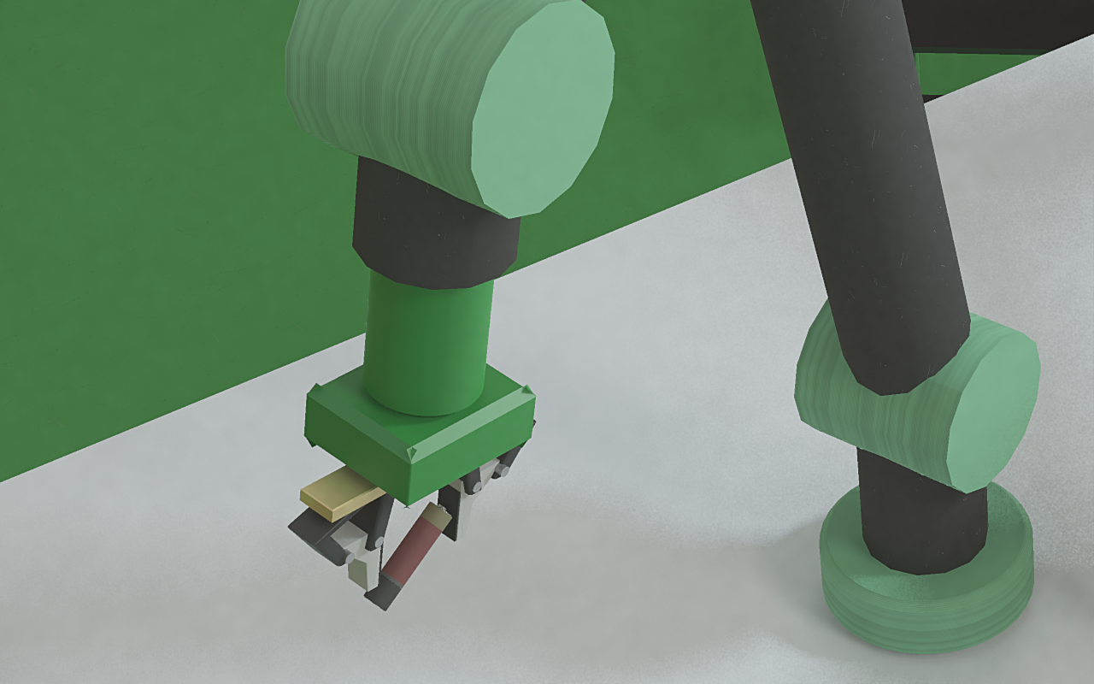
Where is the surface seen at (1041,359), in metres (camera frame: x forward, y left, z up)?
(1.815, -0.255, -0.009)

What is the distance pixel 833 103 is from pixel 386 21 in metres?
0.310

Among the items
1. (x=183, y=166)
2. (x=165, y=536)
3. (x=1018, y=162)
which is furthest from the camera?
(x=183, y=166)

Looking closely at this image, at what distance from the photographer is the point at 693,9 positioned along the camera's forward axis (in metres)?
3.731

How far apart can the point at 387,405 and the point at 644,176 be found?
2.261 metres

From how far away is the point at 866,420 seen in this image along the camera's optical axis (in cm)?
159.2

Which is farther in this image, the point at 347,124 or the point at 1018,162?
the point at 1018,162

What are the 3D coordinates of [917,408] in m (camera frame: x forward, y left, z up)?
(1.572, -0.165, -0.030)

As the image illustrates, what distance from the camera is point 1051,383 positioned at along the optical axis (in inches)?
70.87

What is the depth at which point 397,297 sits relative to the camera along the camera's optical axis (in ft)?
4.067

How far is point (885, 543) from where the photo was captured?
1.650m

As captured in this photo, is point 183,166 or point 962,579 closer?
point 962,579

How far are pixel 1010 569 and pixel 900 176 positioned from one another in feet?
0.840

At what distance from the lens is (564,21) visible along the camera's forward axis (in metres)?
1.178

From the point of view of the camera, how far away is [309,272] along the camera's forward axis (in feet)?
11.334

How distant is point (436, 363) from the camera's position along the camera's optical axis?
1252 mm

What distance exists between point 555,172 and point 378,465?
136 mm

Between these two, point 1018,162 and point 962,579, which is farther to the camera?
point 1018,162

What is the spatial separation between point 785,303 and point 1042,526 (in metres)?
0.221

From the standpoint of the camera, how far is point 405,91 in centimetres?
117.1

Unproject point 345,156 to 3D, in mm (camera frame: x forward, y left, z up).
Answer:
(3596, 206, 190)

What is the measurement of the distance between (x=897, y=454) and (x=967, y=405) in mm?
45

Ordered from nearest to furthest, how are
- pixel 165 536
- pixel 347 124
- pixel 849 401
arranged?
pixel 347 124
pixel 849 401
pixel 165 536
